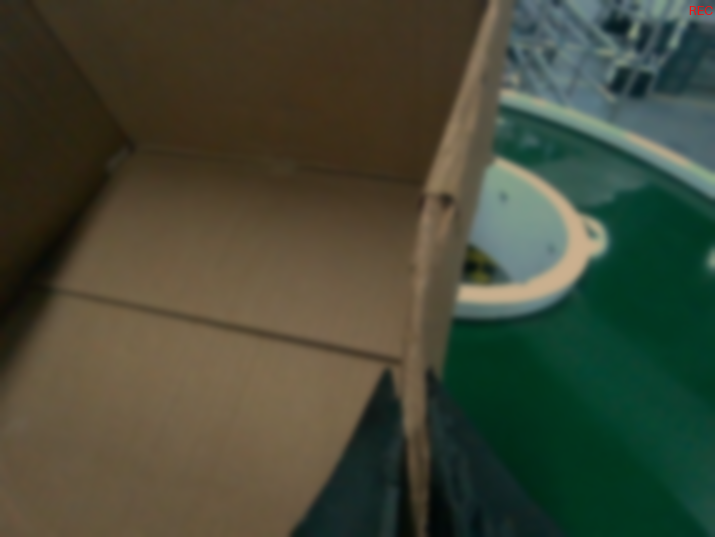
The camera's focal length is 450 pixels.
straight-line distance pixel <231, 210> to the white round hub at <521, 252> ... 30.7 inches
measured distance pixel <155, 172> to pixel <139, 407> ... 7.8 inches
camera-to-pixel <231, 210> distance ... 13.4 inches
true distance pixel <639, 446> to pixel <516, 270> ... 20.2 inches
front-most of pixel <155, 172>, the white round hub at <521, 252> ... Pixel <155, 172>
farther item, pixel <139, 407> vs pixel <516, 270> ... Pixel <516, 270>
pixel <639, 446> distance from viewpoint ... 20.9 inches
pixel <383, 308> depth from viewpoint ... 11.3 inches
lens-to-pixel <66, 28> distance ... 11.6 inches
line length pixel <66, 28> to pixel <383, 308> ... 10.9 inches
